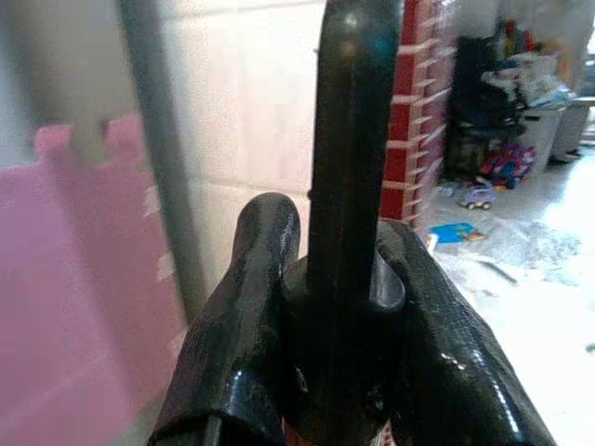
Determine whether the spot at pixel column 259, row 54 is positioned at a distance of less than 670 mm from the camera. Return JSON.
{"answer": true}
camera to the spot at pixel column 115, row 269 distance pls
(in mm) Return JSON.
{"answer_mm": 461}
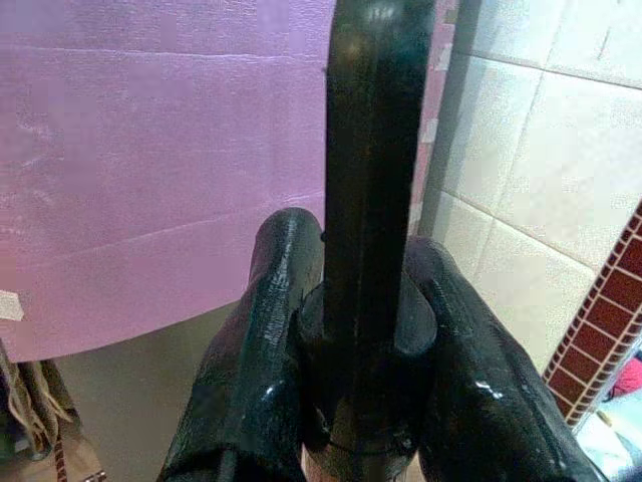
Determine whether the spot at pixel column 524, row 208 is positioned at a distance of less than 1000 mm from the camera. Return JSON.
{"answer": true}
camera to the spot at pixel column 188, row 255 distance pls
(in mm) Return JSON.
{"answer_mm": 445}
